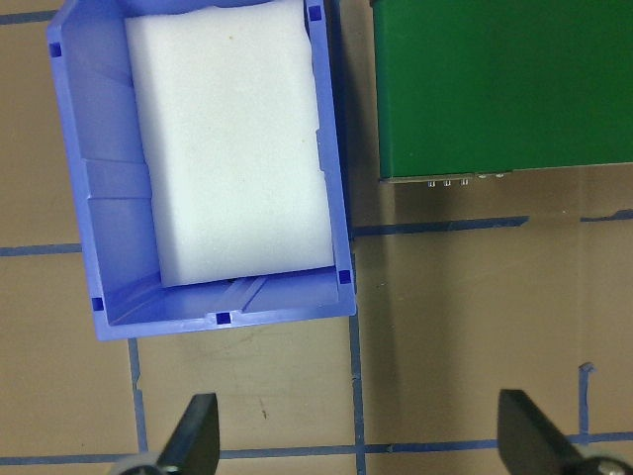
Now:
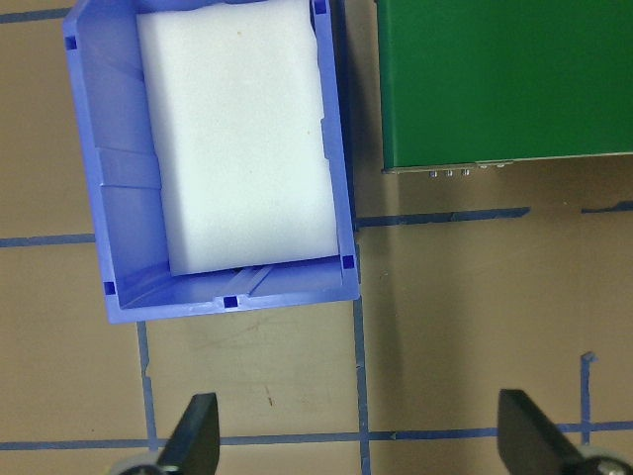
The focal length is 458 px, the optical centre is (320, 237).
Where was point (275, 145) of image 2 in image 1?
[269, 154]
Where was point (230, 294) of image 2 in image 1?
[223, 310]
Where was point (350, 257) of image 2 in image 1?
[346, 272]
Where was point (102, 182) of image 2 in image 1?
[89, 195]
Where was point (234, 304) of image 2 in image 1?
[227, 320]
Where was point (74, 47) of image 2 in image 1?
[59, 54]
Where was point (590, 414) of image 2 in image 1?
[589, 425]
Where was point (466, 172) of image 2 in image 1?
[464, 182]
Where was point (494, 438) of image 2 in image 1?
[493, 450]
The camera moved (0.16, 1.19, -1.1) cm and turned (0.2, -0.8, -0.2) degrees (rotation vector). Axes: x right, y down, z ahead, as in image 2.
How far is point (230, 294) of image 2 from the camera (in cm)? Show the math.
In image 1: (223, 310)
Lens distortion: small
Without the rotation = (223, 310) rotated by (-0.2, 0.8, 0.2) degrees = (229, 311)
Disparity in y = 311 - 294 = 17 px
Pixels from centre = 311 - 237 = 74 px
Depth = (focal length * move down - pixels from centre * move ahead) / disparity = (458 * 1.19 - 74 * (-1.1)) / 17 = (545.02 - (-81.4)) / 17 = 626.42 / 17 = 36.8 cm
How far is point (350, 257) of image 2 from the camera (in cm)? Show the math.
In image 1: (346, 272)
Lens distortion: small
Without the rotation = (346, 272) rotated by (-0.2, 0.8, 0.2) degrees = (352, 274)
Disparity in y = 274 - 257 = 17 px
Pixels from centre = 274 - 237 = 37 px
Depth = (focal length * move down - pixels from centre * move ahead) / disparity = (458 * 1.19 - 37 * (-1.1)) / 17 = (545.02 - (-40.7)) / 17 = 585.72 / 17 = 34.5 cm
